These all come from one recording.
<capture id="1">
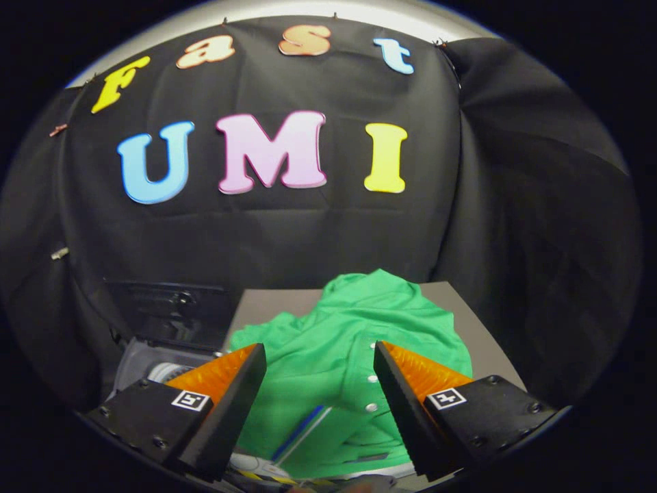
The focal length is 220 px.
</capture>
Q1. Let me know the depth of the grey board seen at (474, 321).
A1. ~28.5 cm

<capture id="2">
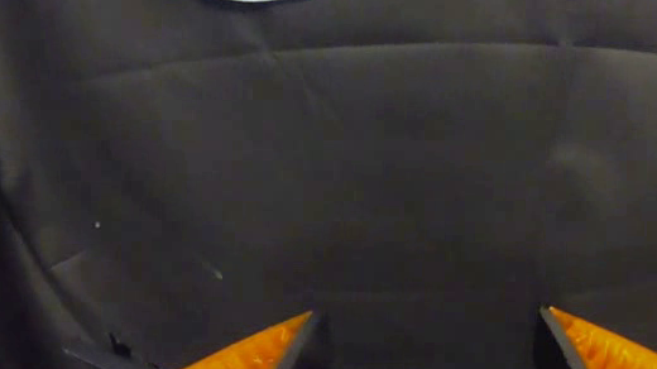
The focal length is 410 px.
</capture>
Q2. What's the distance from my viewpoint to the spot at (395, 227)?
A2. ~58.1 cm

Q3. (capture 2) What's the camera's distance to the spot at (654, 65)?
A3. ~37.6 cm

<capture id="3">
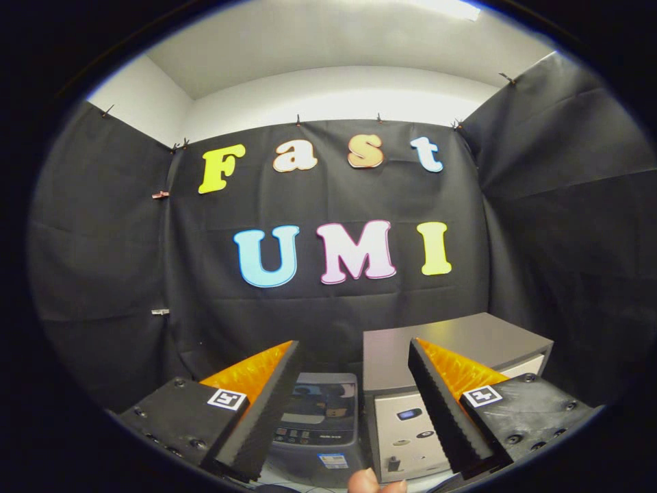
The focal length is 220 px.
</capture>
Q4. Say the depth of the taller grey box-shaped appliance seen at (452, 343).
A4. ~39.9 cm

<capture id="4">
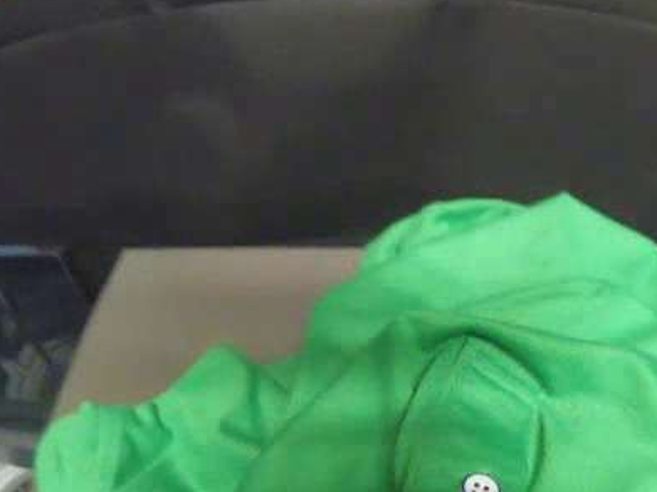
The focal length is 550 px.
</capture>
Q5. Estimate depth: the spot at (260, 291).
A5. ~28.6 cm

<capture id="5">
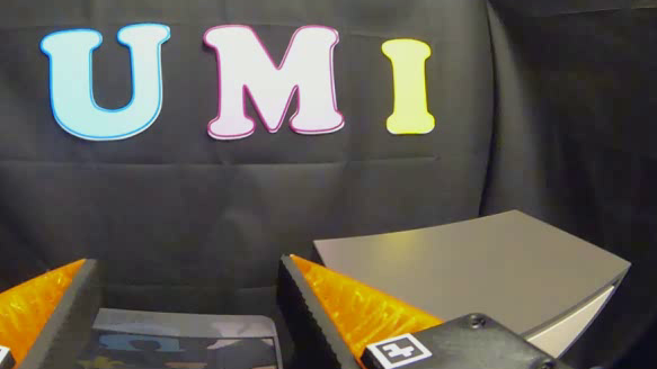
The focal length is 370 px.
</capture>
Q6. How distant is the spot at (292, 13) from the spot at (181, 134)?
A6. ~42.2 cm

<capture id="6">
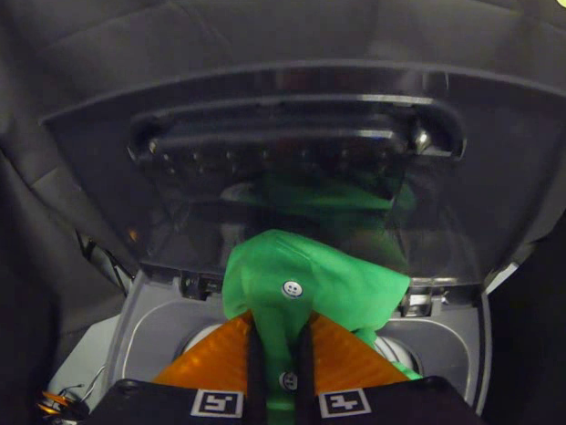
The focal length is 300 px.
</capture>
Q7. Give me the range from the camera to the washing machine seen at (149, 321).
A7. ~28.9 cm

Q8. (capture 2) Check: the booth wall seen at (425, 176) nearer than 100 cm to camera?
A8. yes

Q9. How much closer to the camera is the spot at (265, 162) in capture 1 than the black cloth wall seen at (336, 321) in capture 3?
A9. 22.0 cm

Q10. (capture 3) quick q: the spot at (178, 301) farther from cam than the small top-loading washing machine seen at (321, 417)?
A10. yes

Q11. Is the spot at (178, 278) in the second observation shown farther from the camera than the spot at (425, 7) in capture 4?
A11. yes

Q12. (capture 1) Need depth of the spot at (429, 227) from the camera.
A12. ~94.5 cm

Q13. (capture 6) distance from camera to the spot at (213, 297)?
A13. ~29.7 cm

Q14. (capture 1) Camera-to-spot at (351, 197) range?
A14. ~81.5 cm

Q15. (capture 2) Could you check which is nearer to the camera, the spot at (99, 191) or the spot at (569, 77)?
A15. the spot at (569, 77)

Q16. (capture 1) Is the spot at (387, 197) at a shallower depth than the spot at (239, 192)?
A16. no

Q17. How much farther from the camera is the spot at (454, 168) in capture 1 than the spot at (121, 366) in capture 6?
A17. 54.0 cm

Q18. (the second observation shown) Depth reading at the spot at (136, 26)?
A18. ~53.5 cm

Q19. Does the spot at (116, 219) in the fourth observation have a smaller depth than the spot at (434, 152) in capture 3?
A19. yes

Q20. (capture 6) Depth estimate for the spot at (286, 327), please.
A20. ~12.9 cm

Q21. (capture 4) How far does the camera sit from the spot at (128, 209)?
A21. ~81.4 cm

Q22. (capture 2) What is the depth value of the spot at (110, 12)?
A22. ~53.6 cm

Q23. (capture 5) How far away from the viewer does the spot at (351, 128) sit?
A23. ~88.5 cm

